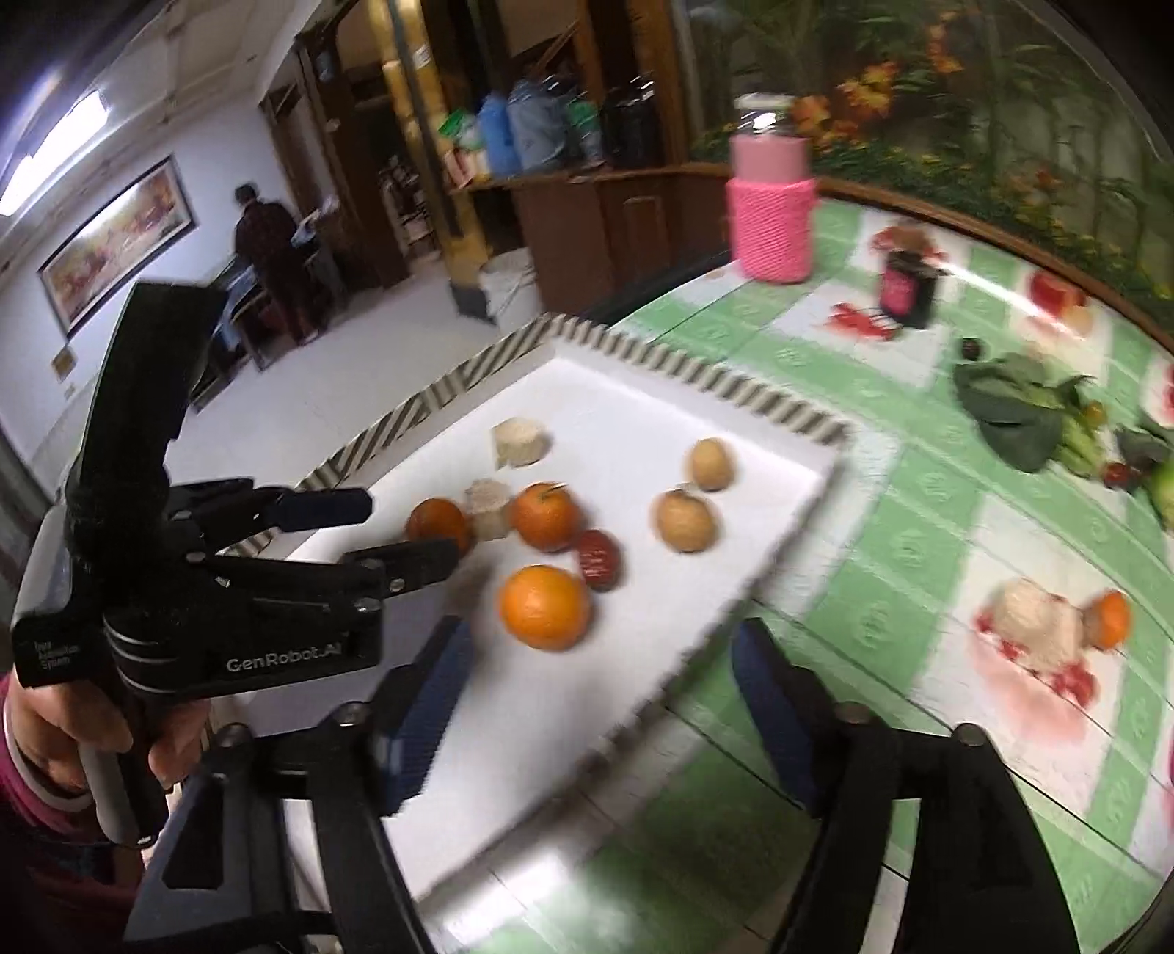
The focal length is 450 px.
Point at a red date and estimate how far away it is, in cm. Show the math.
Location: (596, 548)
Edges: (595, 530), (604, 590)
Apparent size = sqrt((604 - 595)^2 + (590 - 530)^2) = 61 px
Actual size: about 2.6 cm
Depth = focal length * actual size / apparent size = 450 * 2.6 / 61 = 19.2 cm
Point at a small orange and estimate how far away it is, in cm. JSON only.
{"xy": [434, 518], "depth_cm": 20.1}
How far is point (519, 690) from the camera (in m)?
0.168
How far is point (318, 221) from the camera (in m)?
2.809
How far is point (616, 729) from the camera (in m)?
0.120
